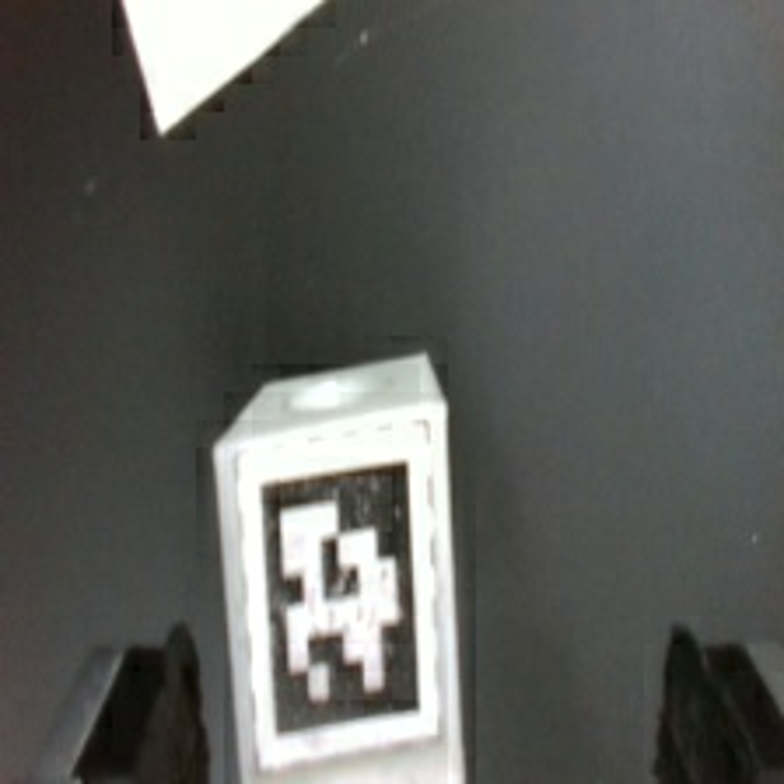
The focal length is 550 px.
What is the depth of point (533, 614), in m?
0.106
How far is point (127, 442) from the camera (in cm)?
10.1
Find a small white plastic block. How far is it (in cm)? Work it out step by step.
Position in the image: (337, 523)
Edges: (224, 580), (448, 569)
Size in the image = √((448 − 224)² + (580 − 569)²) = 224 px
Real size ≈ 2.9 cm
Distance from the camera = focal length × real size / size in the image = 550 × 2.9 / 224 = 7.1 cm
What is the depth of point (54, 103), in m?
0.096
